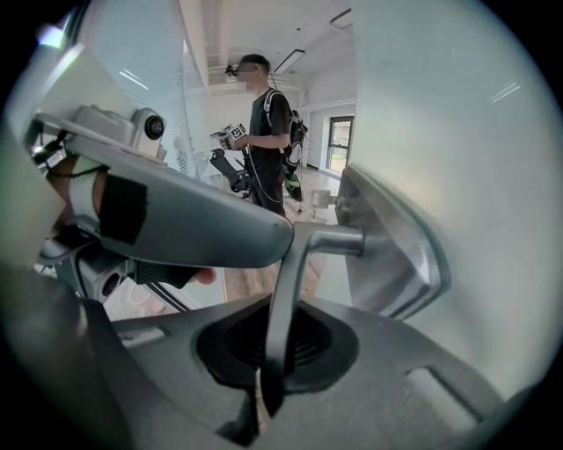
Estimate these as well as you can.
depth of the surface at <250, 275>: 1204 mm
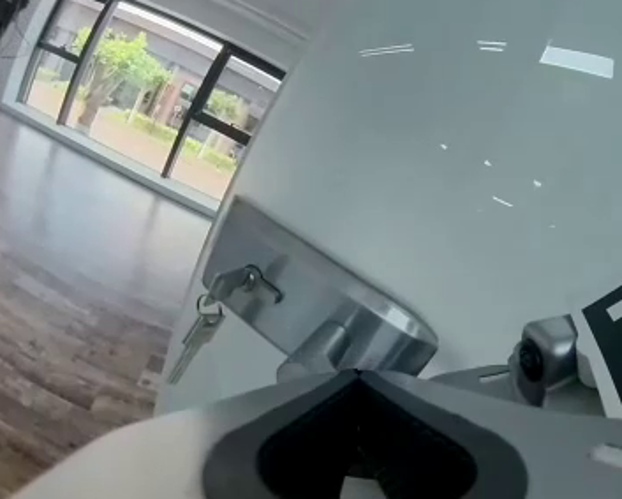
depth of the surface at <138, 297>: 1455 mm
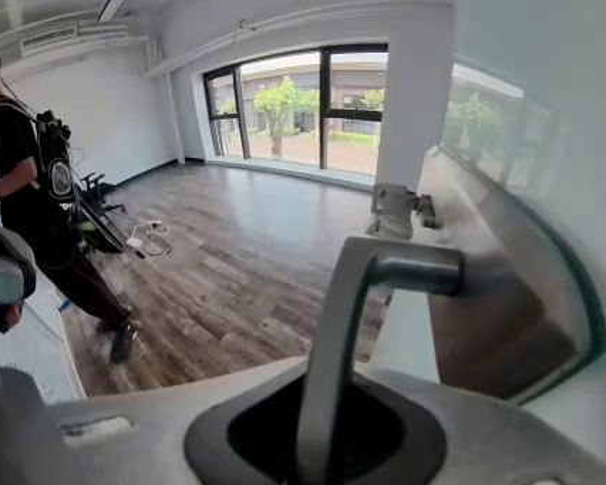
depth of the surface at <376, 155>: 2652 mm
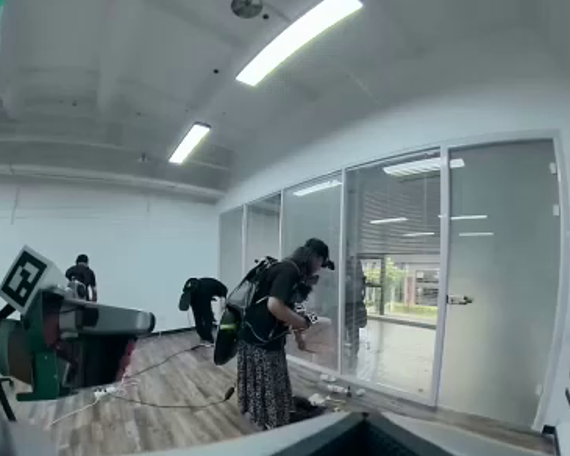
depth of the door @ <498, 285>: 1186 mm
